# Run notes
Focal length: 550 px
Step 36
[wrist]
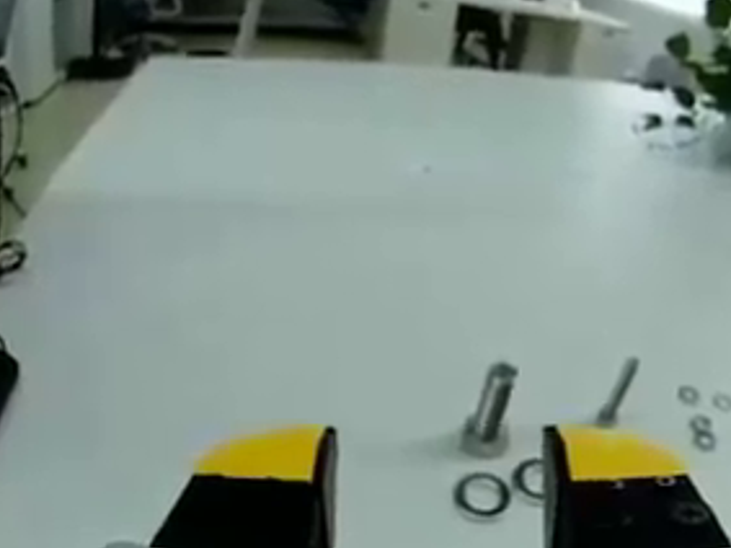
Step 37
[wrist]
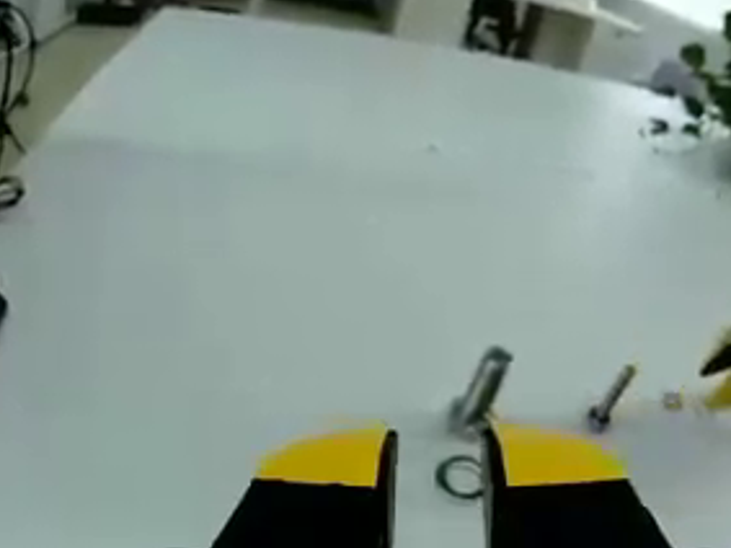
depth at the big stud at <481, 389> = 0.337 m
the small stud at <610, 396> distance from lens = 0.360 m
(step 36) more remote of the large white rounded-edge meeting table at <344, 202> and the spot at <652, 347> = The large white rounded-edge meeting table at <344, 202>
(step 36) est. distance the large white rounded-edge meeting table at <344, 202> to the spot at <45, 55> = 3.777 m
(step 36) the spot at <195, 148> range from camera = 0.725 m
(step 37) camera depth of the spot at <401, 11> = 3.103 m
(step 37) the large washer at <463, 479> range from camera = 0.325 m
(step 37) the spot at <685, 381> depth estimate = 0.422 m
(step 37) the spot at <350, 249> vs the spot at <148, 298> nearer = The spot at <148, 298>
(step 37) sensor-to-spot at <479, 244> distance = 0.549 m
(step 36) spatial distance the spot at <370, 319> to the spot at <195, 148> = 0.414 m
